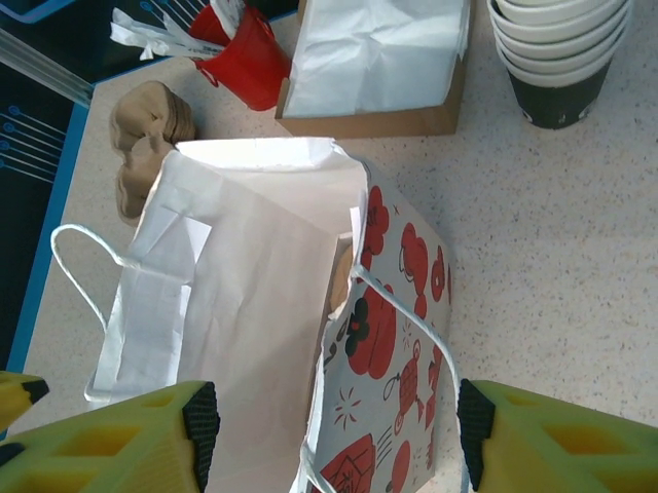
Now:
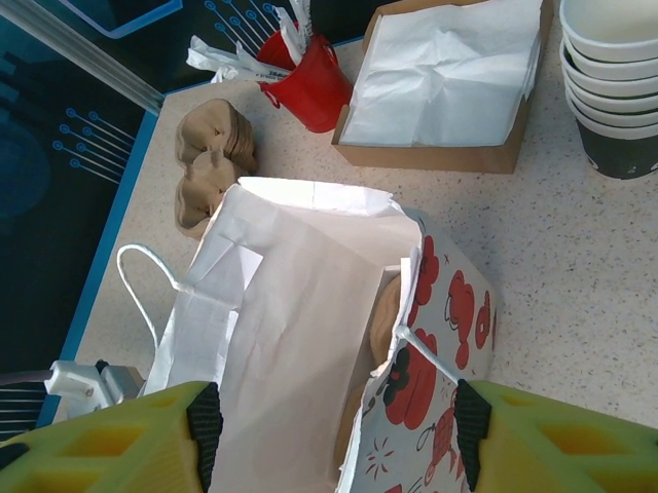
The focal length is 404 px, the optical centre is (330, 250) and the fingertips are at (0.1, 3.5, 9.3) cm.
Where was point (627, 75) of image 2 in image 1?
[551, 19]
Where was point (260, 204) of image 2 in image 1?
[203, 173]
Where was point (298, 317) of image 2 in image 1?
[255, 289]
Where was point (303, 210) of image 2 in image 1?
[248, 172]
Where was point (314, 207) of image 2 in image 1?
[258, 165]
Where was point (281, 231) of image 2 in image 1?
[228, 201]
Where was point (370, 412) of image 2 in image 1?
[333, 360]
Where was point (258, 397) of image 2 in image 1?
[221, 373]
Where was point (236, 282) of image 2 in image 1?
[186, 256]
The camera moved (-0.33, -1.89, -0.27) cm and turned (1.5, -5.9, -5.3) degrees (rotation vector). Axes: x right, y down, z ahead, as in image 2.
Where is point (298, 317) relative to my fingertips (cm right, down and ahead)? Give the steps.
Match in image 1: (255, 289)
Lens distortion: small
Corrected for the turn = (255, 289) rotated by (-1.5, 5.9, 5.3) degrees = (293, 294)
Disparity in y = 294 - 317 = -23 px
Pixels from centre = 294 - 250 = 44 px
Depth = (focal length · move down - pixels from centre · move ahead) / disparity = (404 · (-1.89) - 44 · (-0.27)) / (-23) = (-763.56 - (-11.88)) / (-23) = -751.68 / (-23) = 32.7 cm
Right of the camera = (x - centre x) · depth / focal length = (298 - 330) · 32.7 / 404 = -2.6 cm
Down from the camera = (y - centre y) · depth / focal length = (317 - 250) · 32.7 / 404 = 5.4 cm
Offset = (right, down, depth) - fingertips = (-2.6, 5.4, 32.7) - (0.1, 3.5, 9.3) = (-2.7, 1.9, 23.4) cm
If I closed now, would that point be between the fingertips? no
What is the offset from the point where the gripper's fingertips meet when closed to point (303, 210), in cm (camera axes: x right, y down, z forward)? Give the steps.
Match in image 1: (248, 172)
Lens distortion: small
Corrected for the turn = (248, 172) rotated by (-1.5, 5.9, 5.3) degrees = (298, 179)
Disparity in y = 179 - 210 = -31 px
Pixels from centre = 179 - 250 = -71 px
Depth = (focal length · move down - pixels from centre · move ahead) / disparity = (404 · (-1.89) - (-71) · (-0.27)) / (-31) = (-763.56 - 19.17) / (-31) = -782.73 / (-31) = 25.2 cm
Right of the camera = (x - centre x) · depth / focal length = (303 - 330) · 25.2 / 404 = -1.7 cm
Down from the camera = (y - centre y) · depth / focal length = (210 - 250) · 25.2 / 404 = -2.5 cm
Offset = (right, down, depth) - fingertips = (-1.7, -2.5, 25.2) - (0.1, 3.5, 9.3) = (-1.8, -6.0, 15.9) cm
If I closed now, would that point be between the fingertips? no
